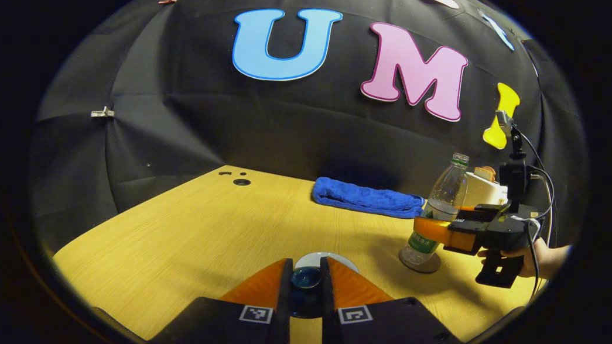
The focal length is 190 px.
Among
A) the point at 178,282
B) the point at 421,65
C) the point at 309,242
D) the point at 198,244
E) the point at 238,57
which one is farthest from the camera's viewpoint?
the point at 238,57

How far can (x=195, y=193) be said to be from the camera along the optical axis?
0.451 meters

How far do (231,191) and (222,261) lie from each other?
30.2 cm

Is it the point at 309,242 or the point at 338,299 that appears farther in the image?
the point at 309,242

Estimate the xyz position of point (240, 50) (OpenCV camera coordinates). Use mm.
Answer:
(-200, -434, 445)

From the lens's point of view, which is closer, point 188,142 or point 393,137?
point 393,137

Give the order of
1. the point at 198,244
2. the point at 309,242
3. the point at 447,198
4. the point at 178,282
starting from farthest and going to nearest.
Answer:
the point at 309,242 > the point at 198,244 > the point at 447,198 > the point at 178,282

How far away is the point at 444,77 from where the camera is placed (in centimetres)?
39.4

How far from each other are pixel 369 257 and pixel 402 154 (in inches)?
15.92

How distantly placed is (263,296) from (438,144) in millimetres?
658

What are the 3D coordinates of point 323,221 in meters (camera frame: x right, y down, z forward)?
(0.042, 0.133, 0.428)

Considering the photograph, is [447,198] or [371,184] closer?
[447,198]

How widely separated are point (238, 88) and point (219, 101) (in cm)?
8.7

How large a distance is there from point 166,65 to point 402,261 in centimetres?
99.1

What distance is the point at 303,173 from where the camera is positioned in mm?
659

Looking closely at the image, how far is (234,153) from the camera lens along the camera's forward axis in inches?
25.92

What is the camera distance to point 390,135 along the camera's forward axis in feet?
1.738

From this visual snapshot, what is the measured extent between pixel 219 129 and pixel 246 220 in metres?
0.414

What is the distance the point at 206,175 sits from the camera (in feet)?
1.997

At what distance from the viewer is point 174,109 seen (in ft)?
1.828

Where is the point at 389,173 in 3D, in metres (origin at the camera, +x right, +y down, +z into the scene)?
(0.286, 0.005, 0.596)

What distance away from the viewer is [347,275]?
0.106 m

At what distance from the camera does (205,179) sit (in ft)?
1.841
